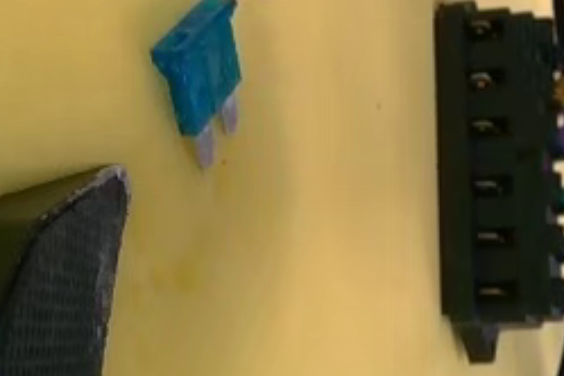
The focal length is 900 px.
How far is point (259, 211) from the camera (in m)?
0.141
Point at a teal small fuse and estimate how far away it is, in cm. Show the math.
Location: (195, 57)
Edge pixels: (194, 8), (199, 164)
Span in pixels = sqrt((199 - 194)^2 + (164 - 8)^2) = 156 px
Real span ≈ 2.1 cm
Depth = focal length * real span / span in pixels = 900 * 2.1 / 156 = 12.1 cm
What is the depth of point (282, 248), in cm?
14.8
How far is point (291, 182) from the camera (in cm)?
15.4
